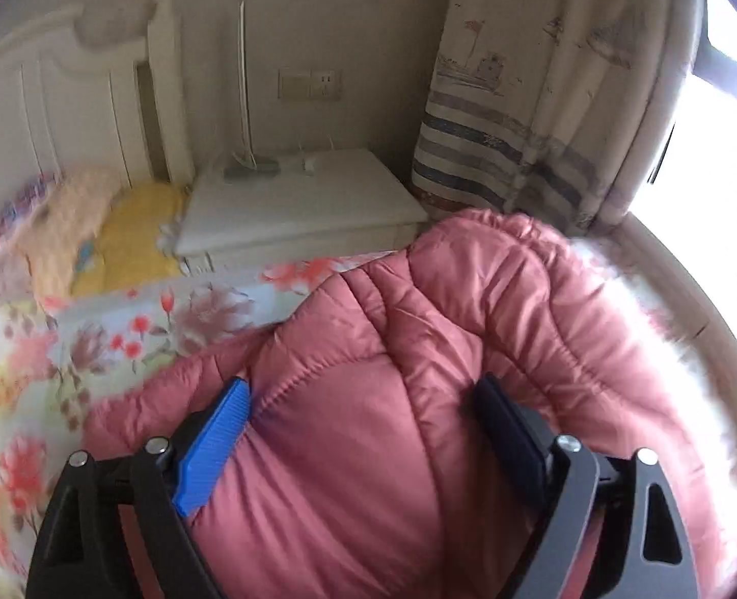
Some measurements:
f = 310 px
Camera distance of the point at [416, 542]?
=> 7.2 cm
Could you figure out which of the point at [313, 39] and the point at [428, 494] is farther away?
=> The point at [313, 39]
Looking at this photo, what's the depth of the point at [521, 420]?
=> 8.0 cm
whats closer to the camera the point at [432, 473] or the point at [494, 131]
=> The point at [432, 473]
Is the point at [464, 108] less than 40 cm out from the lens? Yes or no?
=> No
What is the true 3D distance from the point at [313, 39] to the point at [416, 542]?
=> 95.7 cm
